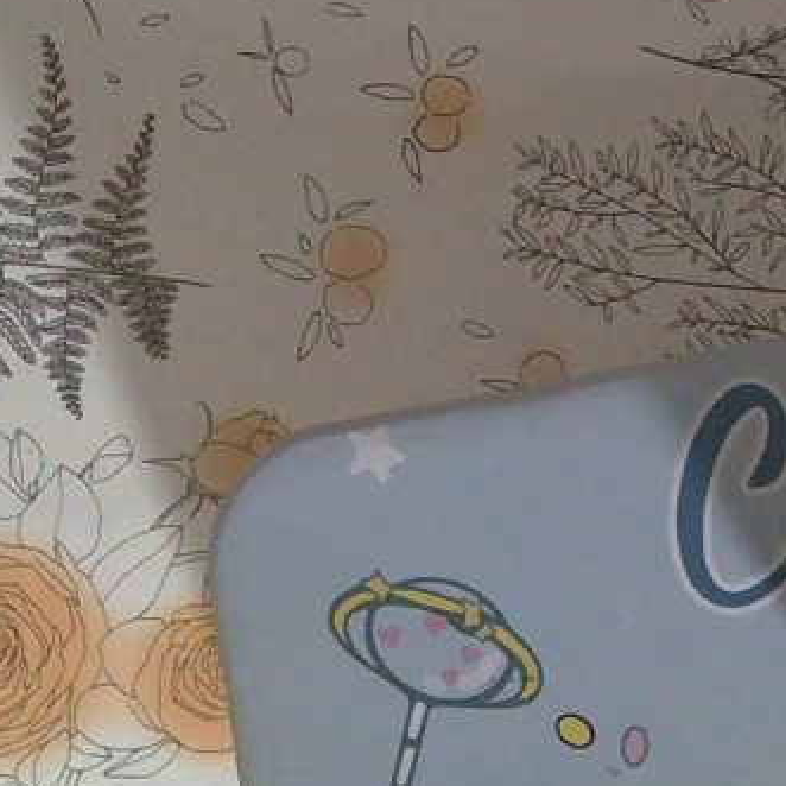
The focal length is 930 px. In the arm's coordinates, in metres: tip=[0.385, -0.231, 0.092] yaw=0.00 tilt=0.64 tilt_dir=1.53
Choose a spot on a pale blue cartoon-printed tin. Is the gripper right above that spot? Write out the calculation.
Pale blue cartoon-printed tin: pixel (580, 649)
Going straight down, the gripper lands at: (434, 741)
Gap right in the picture ~ 0.015 m
Gap up in the picture ~ 0.009 m
Picture right, in the arm's axes = (cos(yaw), sin(yaw)) = (cos(0.00), sin(0.00)) = (1.000, 0.000)
Picture up, in the arm's axes = (-sin(yaw), cos(yaw)) = (0.000, 1.000)
Move = gap right * picture right + gap up * picture up = 0.015 * (1.000, 0.000) + 0.009 * (0.000, 1.000) = (0.015, 0.009) m
Target = tip + move = (0.385, -0.231) + (0.015, 0.009) = (0.400, -0.222) m
Distance to move = sqrt(0.015**2 + 0.009**2) = 0.017 m
Lined up (within 0.02 m)? 0.017 < 0.02, so yes
